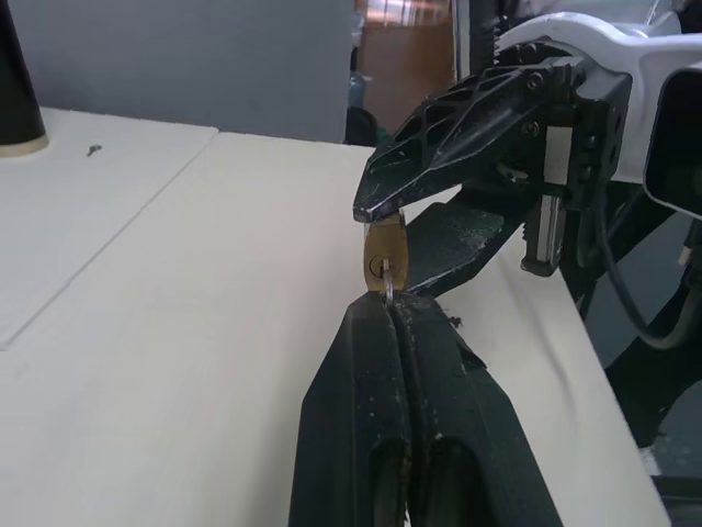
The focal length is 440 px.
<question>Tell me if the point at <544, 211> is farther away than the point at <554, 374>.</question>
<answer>no</answer>
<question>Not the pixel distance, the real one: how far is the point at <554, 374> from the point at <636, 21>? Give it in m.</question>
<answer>~0.202 meters</answer>
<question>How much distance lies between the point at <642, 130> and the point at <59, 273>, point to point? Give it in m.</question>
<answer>They're about 0.387 meters apart.</answer>
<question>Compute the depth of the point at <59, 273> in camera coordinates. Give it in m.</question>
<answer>I'd say 0.341 meters.</answer>
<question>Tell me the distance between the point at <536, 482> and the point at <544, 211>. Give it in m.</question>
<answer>It comes to 0.117 meters.</answer>
